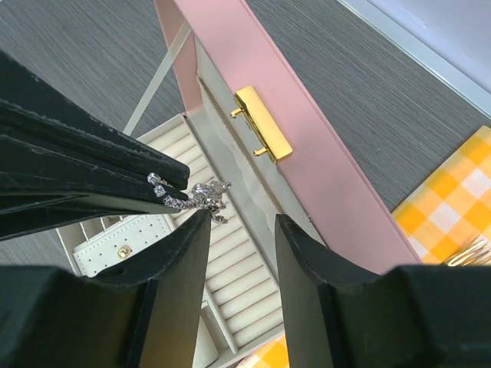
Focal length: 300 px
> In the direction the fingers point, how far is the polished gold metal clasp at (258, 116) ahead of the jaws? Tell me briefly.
Approx. 0.010 meters.
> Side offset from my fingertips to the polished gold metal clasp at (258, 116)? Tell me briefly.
About 0.007 meters right, I think.
